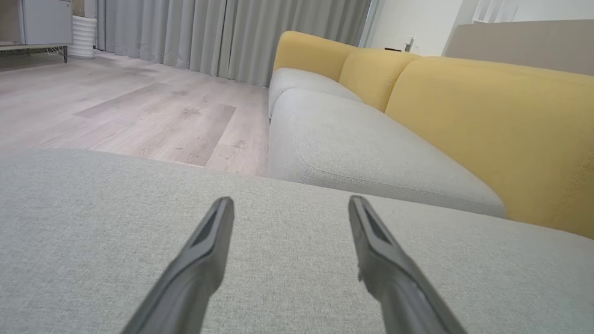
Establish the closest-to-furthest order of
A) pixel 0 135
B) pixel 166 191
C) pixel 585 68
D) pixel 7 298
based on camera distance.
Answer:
pixel 7 298
pixel 166 191
pixel 585 68
pixel 0 135

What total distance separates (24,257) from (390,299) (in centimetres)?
26.1

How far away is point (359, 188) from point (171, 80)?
2577 millimetres

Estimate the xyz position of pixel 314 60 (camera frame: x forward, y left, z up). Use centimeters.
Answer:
(274.1, -16.0, 97.7)

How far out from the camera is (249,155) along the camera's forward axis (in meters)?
1.478

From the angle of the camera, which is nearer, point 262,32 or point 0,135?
point 0,135

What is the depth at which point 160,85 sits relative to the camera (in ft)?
7.925

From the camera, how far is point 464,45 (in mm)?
1626

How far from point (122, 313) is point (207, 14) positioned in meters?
3.692

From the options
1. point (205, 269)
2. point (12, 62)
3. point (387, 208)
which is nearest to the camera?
point (205, 269)

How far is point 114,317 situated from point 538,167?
89.6cm

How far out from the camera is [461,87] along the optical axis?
1.089m

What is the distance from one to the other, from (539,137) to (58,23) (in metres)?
2.988

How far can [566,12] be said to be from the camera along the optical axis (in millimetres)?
1340

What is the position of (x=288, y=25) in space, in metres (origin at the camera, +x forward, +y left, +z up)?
(3.395, 0.094, 1.606)

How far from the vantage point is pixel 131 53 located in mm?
3356

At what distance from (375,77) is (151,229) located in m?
1.862

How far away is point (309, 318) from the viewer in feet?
0.688

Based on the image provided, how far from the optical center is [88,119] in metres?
1.410

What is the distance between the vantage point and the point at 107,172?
1.139 ft

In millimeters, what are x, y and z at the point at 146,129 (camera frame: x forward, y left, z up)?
(1487, 768, 193)

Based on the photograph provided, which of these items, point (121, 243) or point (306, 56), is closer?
point (121, 243)
